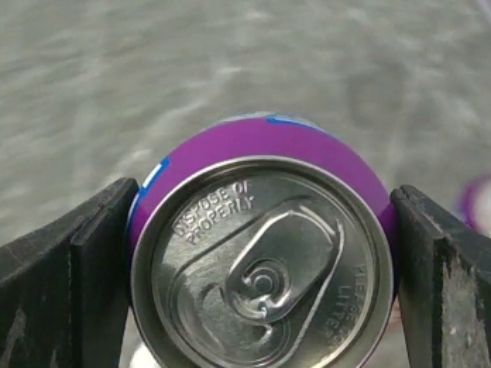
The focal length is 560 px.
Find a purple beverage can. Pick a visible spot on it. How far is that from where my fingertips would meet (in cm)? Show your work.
Where the fingertips would meet: pixel (279, 191), depth ≈ 14.9 cm
Purple beverage can: pixel (263, 224), depth ≈ 11.5 cm
Ahead = object depth - fingertip depth = 11.5 - 14.9 = -3.4 cm
Right of the fingertips ≈ -0.3 cm
Down from the fingertips ≈ 0.3 cm
Total distance = √(ahead² + right² + down²) = √((-3.4)² + (-0.3)² + 0.3²) = 3.4 cm
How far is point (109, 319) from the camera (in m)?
0.12
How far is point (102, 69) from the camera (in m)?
0.50
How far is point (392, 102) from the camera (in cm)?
49.2
